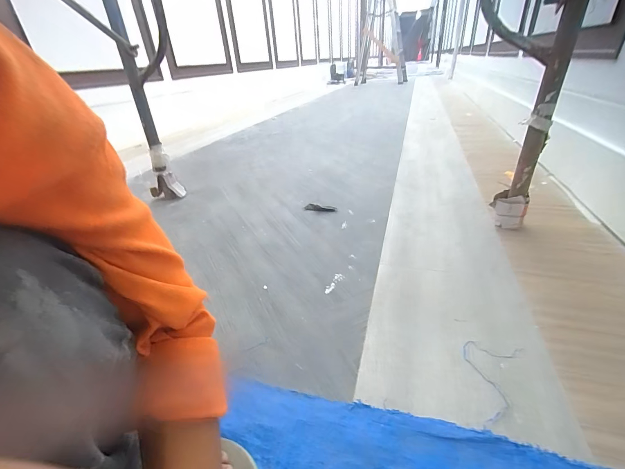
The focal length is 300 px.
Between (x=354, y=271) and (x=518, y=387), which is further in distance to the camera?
(x=354, y=271)

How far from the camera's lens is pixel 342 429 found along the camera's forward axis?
0.425 m

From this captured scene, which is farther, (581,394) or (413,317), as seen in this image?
(413,317)

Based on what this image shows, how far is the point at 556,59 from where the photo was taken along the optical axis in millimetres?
700

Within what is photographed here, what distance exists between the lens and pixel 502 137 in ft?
5.573

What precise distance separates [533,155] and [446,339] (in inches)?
22.42

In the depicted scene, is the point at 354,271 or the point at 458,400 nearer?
the point at 458,400

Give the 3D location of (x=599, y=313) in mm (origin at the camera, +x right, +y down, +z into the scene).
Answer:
(549, 151, 577)

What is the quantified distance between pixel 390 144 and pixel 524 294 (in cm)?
127.3

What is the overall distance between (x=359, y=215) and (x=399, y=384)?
0.611 m

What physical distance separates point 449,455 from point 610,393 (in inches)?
10.95

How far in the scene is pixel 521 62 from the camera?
6.994ft

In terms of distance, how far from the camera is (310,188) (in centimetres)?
120.0

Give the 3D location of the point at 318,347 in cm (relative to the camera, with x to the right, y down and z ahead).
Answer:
(1.2, 20.8, 55.5)

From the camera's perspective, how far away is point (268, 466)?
39.0 centimetres

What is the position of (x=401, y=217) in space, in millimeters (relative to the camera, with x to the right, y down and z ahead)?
(287, -56, 968)

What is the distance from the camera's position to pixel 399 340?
0.559 metres

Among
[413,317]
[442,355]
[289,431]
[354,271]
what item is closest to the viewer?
[289,431]

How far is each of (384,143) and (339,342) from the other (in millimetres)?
1464

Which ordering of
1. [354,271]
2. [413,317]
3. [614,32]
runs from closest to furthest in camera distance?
[413,317] → [354,271] → [614,32]

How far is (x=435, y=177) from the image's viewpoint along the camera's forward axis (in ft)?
4.192

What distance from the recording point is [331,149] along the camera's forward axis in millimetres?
1724

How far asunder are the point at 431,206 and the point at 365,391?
2.405ft
